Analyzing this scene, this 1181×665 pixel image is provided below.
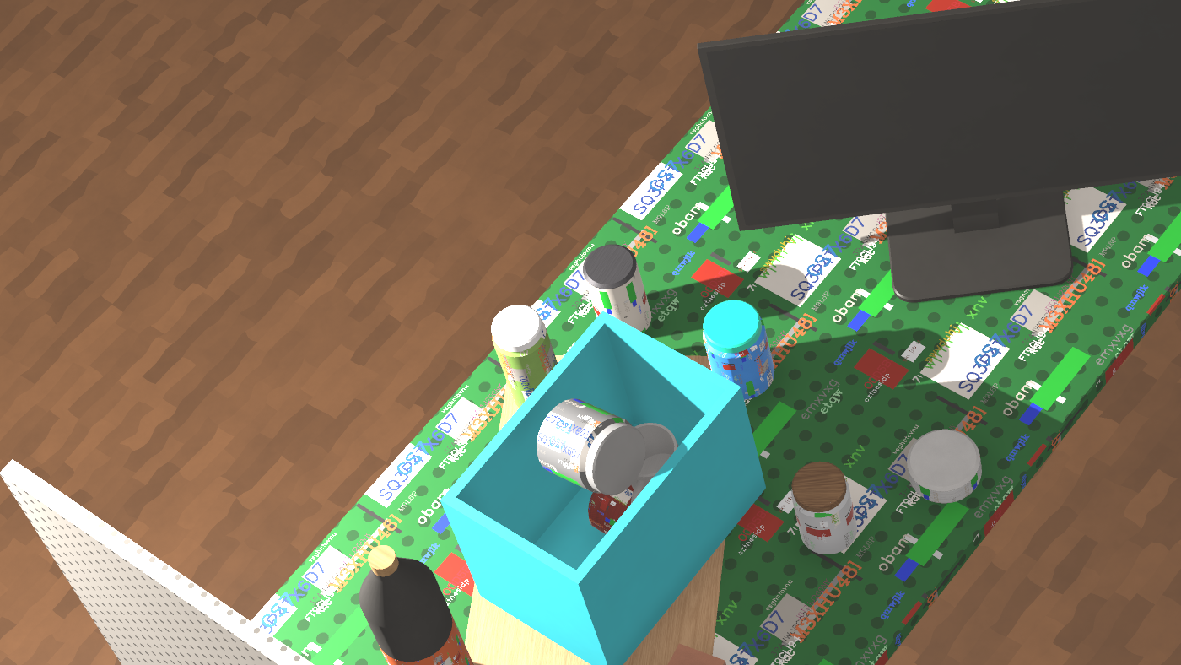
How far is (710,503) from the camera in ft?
11.474

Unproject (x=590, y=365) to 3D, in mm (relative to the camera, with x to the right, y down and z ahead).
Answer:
(0, 39, 3524)

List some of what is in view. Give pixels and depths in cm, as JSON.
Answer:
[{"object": "jar", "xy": [590, 447], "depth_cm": 337.3}]

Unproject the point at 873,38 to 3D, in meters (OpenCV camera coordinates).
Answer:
(0.318, -0.331, 3.425)

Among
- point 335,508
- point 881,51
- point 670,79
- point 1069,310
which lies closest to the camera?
point 881,51

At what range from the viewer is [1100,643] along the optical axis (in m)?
4.452

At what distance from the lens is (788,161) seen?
3606mm

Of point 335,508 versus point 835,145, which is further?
point 335,508

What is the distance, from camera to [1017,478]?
3.549m

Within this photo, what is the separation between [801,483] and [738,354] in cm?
20.5

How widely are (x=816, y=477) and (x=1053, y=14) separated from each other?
23.02 inches

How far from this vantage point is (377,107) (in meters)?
5.272

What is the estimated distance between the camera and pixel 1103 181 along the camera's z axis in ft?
11.990

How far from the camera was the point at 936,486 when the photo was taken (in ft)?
11.556

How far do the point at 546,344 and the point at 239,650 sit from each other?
0.749 m

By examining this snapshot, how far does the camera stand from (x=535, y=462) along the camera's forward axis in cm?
352.1

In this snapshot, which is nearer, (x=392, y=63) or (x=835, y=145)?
(x=835, y=145)

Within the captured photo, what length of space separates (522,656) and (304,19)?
7.039 feet
